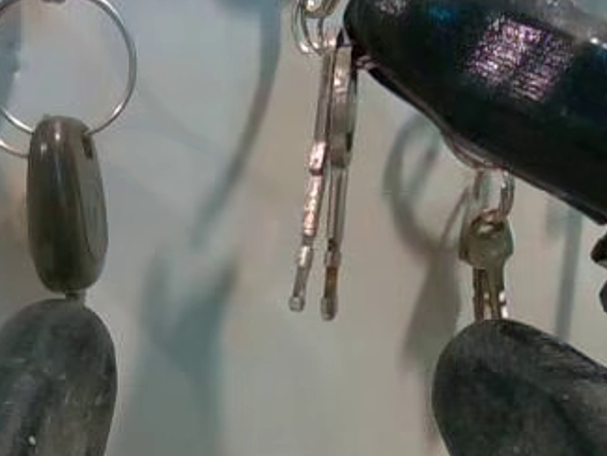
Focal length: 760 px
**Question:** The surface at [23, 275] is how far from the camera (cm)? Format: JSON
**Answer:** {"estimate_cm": 16.1}

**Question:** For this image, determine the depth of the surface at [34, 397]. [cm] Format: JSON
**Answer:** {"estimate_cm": 6.9}

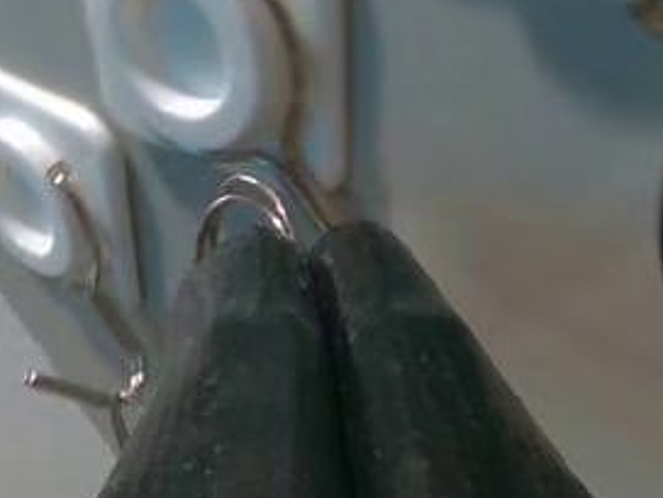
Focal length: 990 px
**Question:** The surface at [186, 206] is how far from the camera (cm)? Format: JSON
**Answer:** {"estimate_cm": 14.9}

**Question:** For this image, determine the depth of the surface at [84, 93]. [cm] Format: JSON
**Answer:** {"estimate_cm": 15.4}

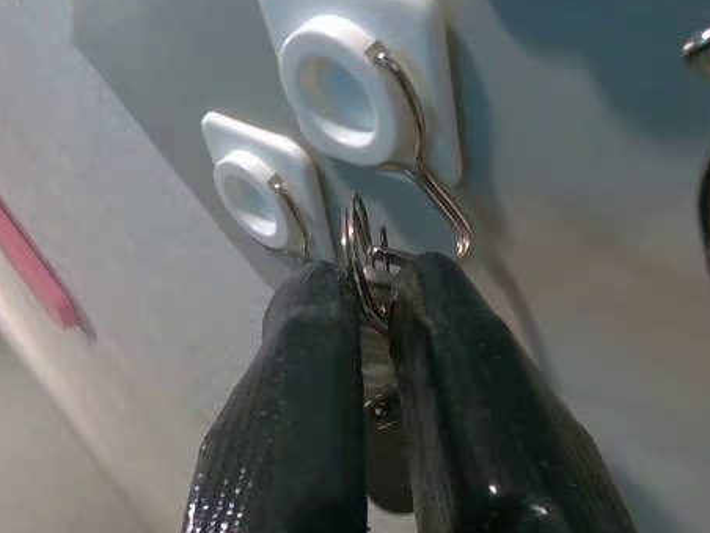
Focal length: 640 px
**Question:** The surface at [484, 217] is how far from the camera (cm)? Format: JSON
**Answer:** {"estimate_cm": 11.2}

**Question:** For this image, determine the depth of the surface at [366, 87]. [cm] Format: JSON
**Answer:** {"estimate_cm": 10.0}

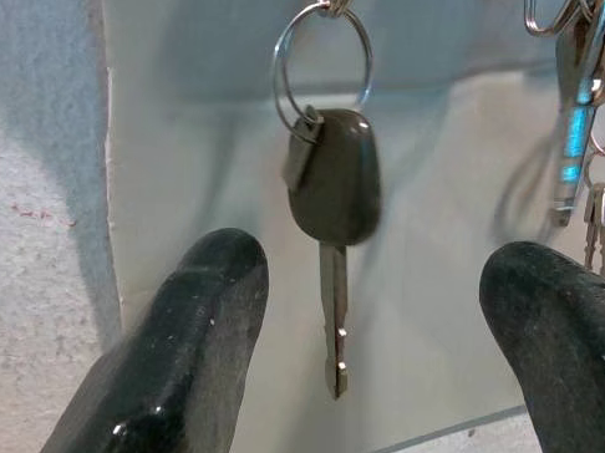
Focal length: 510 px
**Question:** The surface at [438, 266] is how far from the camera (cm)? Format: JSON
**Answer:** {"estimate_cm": 18.8}

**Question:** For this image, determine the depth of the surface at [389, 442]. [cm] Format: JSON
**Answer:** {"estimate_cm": 21.0}

